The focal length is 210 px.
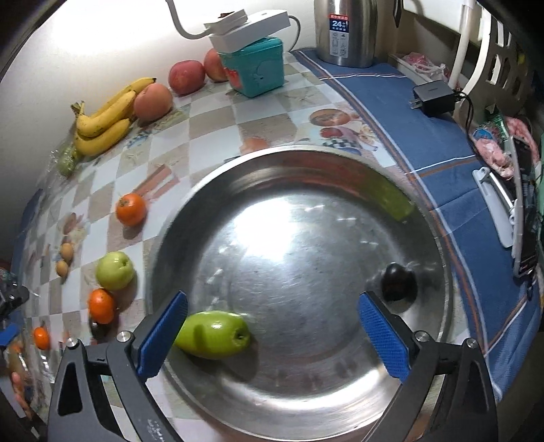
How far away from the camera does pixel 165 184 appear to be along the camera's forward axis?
0.222 meters

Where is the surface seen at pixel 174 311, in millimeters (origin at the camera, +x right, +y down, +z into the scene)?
(-48, 38, 91)

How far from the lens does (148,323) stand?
7.3cm

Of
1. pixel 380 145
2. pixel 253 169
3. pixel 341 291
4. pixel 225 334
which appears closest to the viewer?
pixel 225 334

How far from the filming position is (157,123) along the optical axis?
0.284 m

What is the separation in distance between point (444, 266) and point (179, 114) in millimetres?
394

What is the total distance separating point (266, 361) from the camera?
0.140 meters

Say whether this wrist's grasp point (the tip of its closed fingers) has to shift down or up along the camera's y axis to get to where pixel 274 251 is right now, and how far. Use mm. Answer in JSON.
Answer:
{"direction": "up", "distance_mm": 22}

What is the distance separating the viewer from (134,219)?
7.55 inches

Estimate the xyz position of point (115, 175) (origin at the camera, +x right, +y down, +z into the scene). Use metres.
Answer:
(-0.241, -0.090, 0.250)

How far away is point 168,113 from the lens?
11.54 inches

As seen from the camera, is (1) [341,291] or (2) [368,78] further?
(2) [368,78]

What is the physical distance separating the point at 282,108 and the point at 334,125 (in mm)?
76

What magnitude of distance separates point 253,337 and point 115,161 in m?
0.342

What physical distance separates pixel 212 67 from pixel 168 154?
0.200m

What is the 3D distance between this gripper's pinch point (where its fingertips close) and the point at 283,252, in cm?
4.9

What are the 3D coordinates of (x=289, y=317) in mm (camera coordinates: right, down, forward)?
(14, 64, 151)

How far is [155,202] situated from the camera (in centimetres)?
21.4

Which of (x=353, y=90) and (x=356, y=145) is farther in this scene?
(x=353, y=90)

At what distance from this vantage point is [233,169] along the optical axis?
6.84 inches

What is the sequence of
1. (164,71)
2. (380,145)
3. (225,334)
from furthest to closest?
(164,71), (380,145), (225,334)

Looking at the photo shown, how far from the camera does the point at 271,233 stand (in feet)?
0.589

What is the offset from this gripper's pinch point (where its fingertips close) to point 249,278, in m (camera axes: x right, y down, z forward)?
(-0.019, 0.000, 0.038)

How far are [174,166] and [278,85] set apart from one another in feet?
0.670

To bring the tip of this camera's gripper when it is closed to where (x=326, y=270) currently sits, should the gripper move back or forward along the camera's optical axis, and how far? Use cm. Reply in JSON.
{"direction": "forward", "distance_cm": 3.2}

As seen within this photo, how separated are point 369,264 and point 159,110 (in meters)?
0.378

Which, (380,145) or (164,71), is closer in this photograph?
(380,145)
